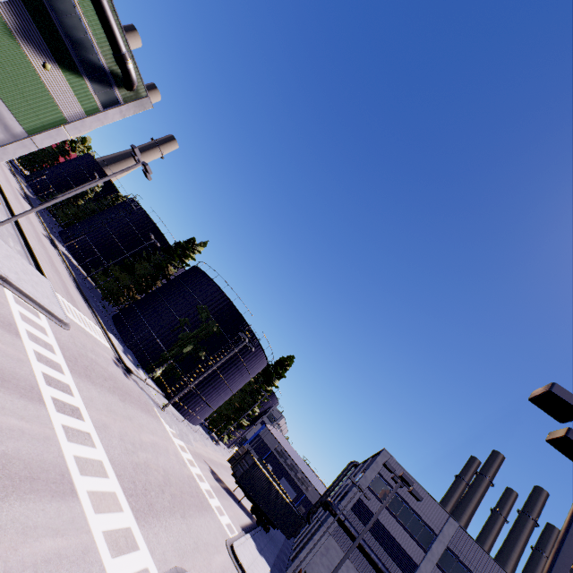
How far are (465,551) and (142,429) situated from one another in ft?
105

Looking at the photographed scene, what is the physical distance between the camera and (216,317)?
34.7m

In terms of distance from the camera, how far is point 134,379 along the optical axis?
25.4 meters

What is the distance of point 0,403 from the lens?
8.77m

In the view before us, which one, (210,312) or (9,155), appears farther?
(210,312)

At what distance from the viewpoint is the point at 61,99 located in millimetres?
22219

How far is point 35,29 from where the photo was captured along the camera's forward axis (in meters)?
19.3

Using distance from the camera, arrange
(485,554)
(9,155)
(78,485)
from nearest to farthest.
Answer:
(78,485) < (9,155) < (485,554)

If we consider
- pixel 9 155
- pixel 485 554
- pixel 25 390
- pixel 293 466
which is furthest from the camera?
pixel 293 466

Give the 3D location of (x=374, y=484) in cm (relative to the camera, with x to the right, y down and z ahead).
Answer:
(950, 2137, 3088)

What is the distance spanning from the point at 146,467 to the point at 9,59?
27688mm

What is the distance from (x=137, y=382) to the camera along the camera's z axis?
2536cm

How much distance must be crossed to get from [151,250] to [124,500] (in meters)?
40.0

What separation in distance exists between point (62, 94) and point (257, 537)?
40.0 m

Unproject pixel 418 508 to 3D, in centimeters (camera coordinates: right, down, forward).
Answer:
(1357, 2277, 2944)

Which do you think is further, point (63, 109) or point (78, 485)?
point (63, 109)

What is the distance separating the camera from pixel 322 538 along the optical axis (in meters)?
28.2

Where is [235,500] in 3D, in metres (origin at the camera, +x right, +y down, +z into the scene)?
(-5.17, 21.53, 28.77)

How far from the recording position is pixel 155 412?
24391mm

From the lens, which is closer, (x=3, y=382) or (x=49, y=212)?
(x=3, y=382)

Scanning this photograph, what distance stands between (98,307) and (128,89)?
22549 mm

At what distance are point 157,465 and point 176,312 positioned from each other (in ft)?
65.0

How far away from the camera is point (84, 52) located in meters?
21.7
